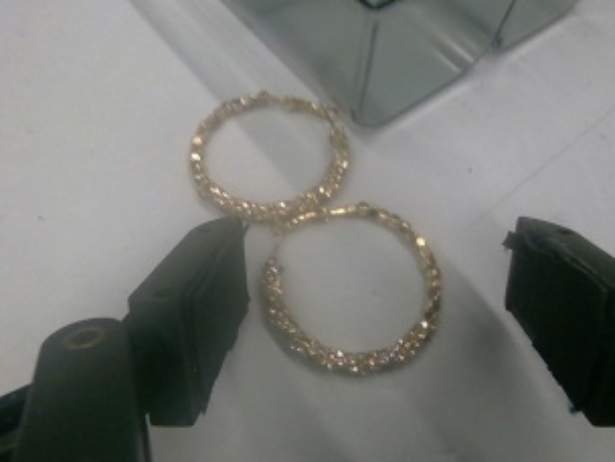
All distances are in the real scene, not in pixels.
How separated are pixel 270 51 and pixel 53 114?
67 mm

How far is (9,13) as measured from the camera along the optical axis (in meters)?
0.150

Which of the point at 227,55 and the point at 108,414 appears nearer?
the point at 108,414

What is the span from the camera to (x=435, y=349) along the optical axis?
0.333 ft

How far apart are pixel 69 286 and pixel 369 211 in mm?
75

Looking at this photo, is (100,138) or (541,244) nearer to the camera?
(541,244)

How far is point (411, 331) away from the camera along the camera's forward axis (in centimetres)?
10.3

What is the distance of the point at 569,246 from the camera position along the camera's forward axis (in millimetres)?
76

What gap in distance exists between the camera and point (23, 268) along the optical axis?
0.360ft

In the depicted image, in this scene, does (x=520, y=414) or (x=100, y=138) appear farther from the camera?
(x=100, y=138)

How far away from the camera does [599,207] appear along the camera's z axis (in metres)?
0.120

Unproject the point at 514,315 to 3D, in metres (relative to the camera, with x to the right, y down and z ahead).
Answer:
(0.049, 0.020, 0.100)

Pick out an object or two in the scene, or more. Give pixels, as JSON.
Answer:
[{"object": "hoop", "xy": [350, 286]}]

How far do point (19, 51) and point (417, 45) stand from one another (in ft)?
0.398

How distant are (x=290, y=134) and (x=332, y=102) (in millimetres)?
18

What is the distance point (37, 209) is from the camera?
0.117 metres

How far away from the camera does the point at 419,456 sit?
9.1 cm

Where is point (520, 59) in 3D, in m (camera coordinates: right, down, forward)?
(0.074, -0.060, 0.147)
